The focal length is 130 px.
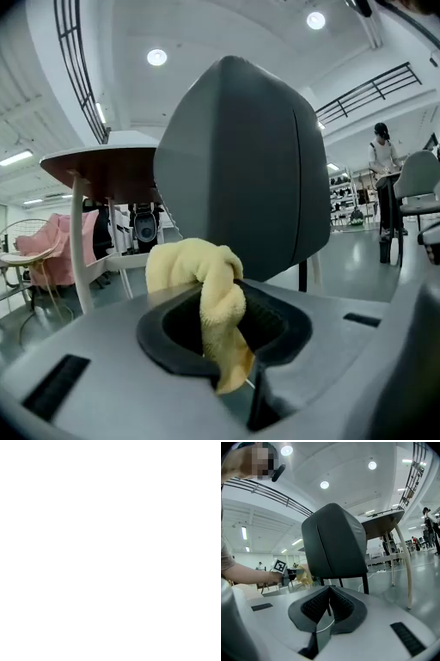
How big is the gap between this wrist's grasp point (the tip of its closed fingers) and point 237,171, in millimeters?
126

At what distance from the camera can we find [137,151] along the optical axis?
0.874 ft

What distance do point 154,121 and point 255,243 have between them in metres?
7.89

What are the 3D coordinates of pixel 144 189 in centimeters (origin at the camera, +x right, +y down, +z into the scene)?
(-35.5, -14.3, 55.6)

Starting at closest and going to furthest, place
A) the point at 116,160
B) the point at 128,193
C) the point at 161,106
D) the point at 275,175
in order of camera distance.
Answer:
the point at 275,175, the point at 116,160, the point at 128,193, the point at 161,106

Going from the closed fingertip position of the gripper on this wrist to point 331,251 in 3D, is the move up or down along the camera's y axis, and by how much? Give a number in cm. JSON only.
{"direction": "down", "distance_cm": 35.6}

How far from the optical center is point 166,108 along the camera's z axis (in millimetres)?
4559

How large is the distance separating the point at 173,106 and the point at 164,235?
5.79 m

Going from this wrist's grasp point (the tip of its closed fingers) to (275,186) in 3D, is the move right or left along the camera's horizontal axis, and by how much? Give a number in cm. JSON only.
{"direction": "right", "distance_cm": 7.9}

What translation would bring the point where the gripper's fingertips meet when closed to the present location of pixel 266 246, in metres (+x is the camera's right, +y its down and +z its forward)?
(0.066, -0.009, 0.090)

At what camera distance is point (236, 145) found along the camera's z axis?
0.16 m

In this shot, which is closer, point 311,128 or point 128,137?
point 311,128

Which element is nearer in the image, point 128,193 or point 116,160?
point 116,160

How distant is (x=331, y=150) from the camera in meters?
3.11

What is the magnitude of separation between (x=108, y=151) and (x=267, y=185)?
356 mm

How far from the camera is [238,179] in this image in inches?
6.43

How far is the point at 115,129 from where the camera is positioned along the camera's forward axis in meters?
3.81

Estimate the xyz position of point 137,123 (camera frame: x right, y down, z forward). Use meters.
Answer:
(-4.178, -4.844, 4.950)

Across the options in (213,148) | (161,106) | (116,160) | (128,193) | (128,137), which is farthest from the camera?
(161,106)

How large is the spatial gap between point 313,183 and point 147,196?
0.77 meters

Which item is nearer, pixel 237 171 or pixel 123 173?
pixel 237 171

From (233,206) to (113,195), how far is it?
2.199ft

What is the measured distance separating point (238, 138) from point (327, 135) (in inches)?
182.92

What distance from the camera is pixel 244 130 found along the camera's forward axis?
158 millimetres

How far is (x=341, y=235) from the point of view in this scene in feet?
6.04

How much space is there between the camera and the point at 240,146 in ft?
0.52

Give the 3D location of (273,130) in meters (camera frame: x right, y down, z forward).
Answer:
(0.089, -0.149, 0.180)
